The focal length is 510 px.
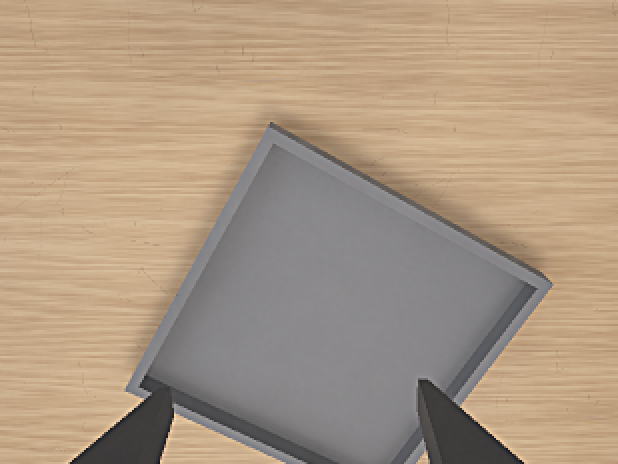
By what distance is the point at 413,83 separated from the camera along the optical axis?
22.2 cm

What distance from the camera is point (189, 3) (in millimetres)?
211

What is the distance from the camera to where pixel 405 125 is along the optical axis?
22.9cm

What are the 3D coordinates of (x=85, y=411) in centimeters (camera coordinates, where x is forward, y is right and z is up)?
(29.0, -12.1, -9.6)

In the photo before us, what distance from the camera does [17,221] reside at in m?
0.249

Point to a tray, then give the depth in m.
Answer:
(333,319), 0.263 m

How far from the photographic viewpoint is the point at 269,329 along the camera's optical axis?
266 mm

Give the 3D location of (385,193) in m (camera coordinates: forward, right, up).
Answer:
(0.228, 0.034, 0.018)

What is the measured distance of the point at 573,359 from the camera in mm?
273

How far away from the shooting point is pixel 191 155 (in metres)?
0.236

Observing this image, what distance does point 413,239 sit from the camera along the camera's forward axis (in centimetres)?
24.6
